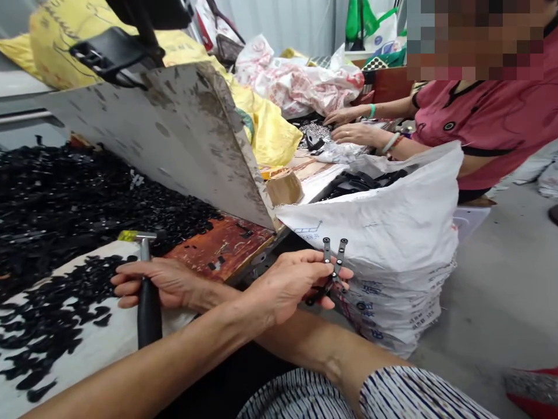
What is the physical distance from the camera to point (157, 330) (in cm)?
20.8

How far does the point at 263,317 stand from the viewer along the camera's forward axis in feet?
0.516

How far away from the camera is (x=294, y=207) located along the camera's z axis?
1.226 ft

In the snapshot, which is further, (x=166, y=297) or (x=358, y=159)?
(x=358, y=159)

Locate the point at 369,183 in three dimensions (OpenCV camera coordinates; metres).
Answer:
(0.214, -0.081, 0.416)

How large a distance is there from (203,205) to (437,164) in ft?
1.563

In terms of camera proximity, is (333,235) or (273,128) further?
(273,128)

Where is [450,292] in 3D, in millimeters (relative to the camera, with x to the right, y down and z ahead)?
(798, 509, 781)

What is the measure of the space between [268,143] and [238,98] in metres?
0.182

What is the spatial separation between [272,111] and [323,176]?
1.293 ft

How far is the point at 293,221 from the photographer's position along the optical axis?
1.241 feet

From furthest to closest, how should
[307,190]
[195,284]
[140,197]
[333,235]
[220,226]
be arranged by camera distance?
[140,197] → [307,190] → [220,226] → [333,235] → [195,284]

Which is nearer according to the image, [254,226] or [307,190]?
[254,226]

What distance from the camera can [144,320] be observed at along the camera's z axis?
0.697ft

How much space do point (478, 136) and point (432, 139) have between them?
12.8 cm

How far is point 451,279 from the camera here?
2.737ft

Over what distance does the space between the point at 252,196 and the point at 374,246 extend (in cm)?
25.8

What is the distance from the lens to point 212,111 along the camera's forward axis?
175 mm

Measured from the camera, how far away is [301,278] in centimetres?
17.2

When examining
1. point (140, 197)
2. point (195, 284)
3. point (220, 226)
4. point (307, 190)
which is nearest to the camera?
point (195, 284)

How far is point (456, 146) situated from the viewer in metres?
0.284

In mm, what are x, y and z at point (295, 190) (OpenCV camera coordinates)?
(36, -55, 388)

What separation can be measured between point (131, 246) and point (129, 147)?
0.947 ft
